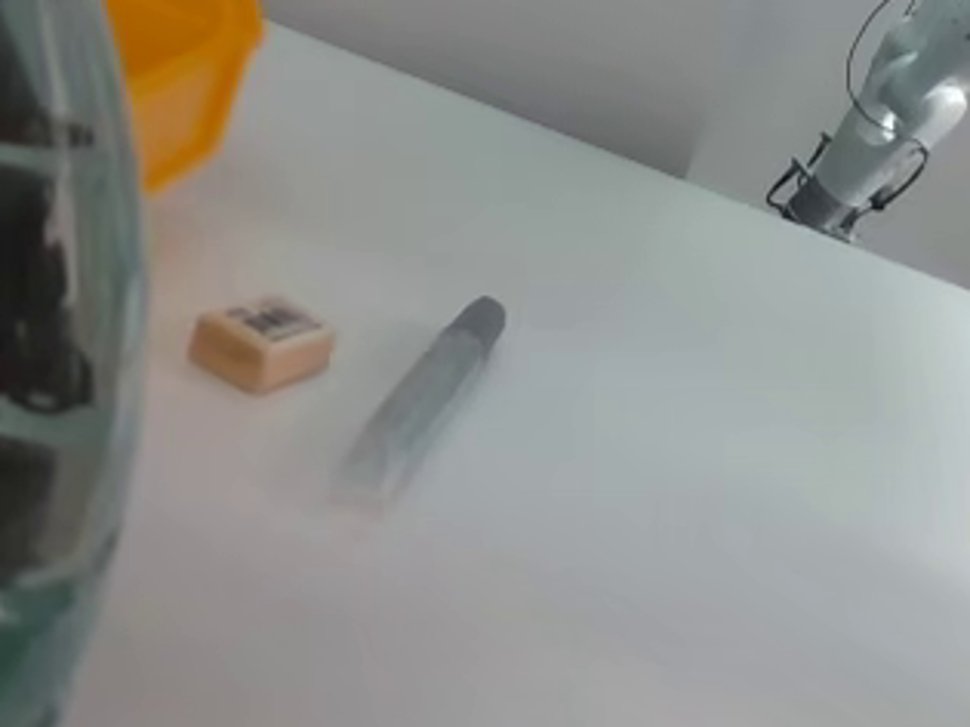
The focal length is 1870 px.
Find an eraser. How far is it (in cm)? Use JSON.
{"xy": [263, 343], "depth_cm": 44.9}
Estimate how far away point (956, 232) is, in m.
2.414
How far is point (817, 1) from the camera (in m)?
2.590
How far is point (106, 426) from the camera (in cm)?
15.0
